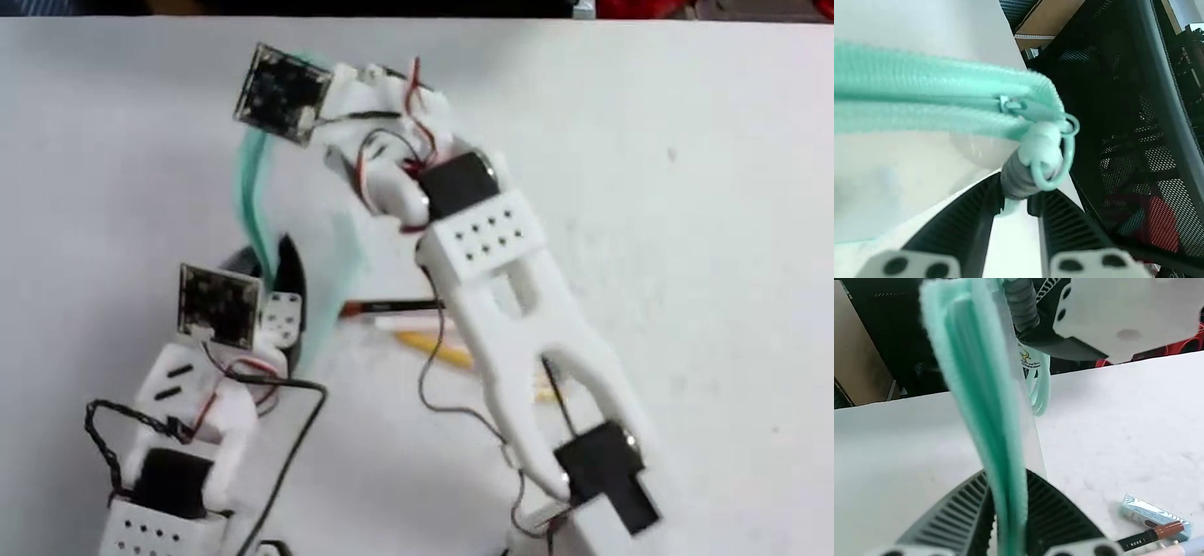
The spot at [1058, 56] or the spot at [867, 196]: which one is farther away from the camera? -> The spot at [1058, 56]
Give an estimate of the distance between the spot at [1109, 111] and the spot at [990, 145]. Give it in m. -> 0.229 metres
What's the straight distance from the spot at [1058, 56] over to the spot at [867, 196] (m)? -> 0.410 metres
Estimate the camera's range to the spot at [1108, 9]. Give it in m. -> 0.414 metres
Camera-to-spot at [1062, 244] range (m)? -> 0.085 metres
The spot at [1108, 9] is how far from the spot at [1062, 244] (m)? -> 0.423 metres
